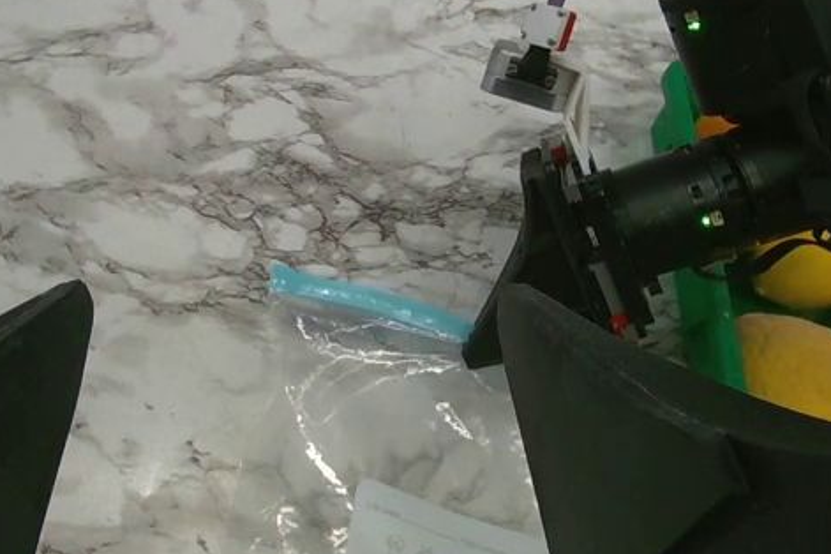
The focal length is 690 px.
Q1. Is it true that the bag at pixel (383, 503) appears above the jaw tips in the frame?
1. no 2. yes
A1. 1.

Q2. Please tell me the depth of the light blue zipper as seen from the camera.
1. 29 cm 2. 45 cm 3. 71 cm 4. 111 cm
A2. 2.

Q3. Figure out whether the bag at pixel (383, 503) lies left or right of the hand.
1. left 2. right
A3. 2.

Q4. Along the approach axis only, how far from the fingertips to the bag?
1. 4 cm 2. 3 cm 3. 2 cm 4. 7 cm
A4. 1.

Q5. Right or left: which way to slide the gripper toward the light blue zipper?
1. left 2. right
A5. 1.

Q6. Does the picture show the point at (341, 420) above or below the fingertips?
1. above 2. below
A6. 2.

